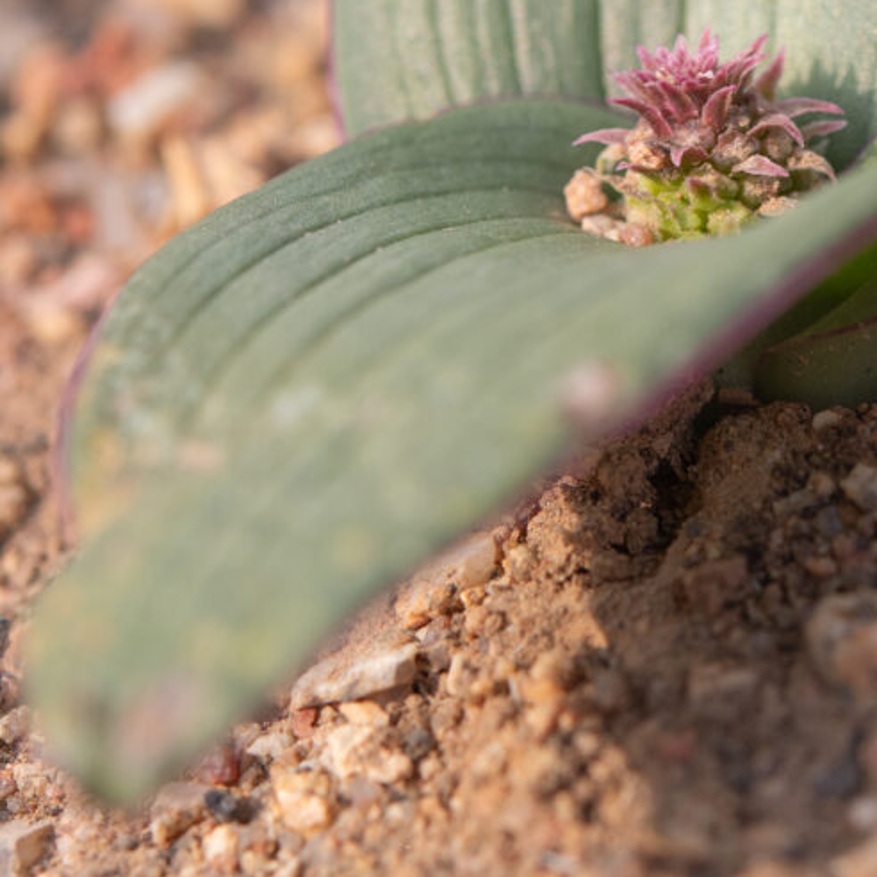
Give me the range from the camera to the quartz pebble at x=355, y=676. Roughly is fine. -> 162 millimeters
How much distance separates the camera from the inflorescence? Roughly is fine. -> 160 millimeters
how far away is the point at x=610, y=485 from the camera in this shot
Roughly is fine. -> 166 millimeters
